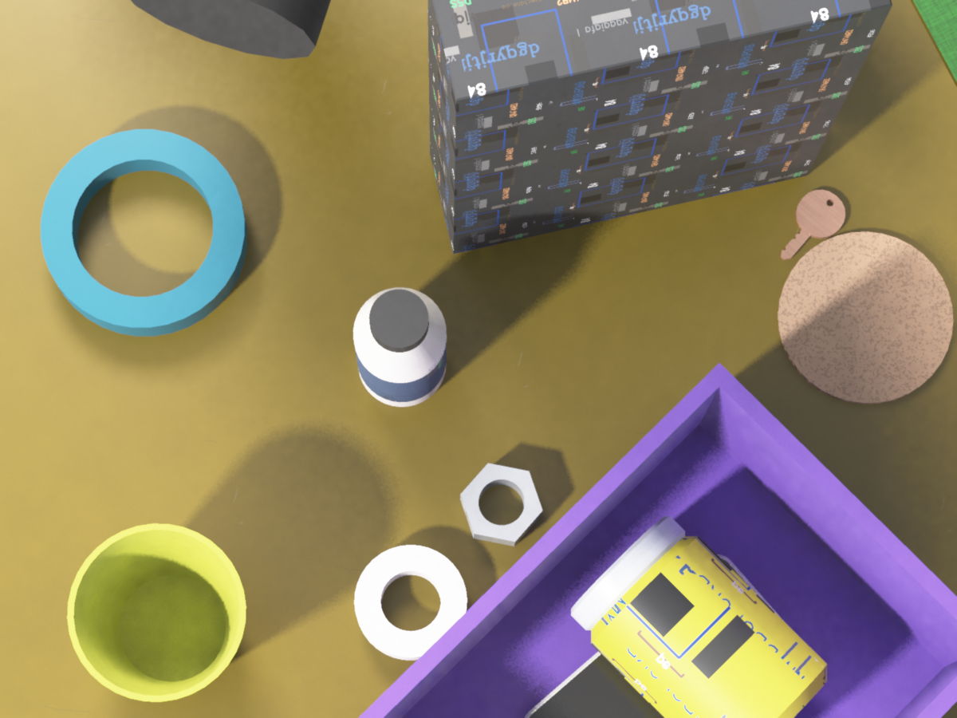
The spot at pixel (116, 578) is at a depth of 1.50 m.
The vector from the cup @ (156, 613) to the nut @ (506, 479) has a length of 0.20 m.
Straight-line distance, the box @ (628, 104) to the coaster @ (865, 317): 0.28 m.
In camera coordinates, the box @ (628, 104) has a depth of 1.35 m.
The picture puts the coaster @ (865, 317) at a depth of 1.57 m.
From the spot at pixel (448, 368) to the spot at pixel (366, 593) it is 0.13 m.
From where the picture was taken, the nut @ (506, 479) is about 1.54 m away.
